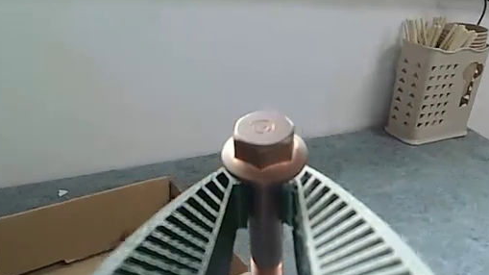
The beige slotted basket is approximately 0.14 m in width.
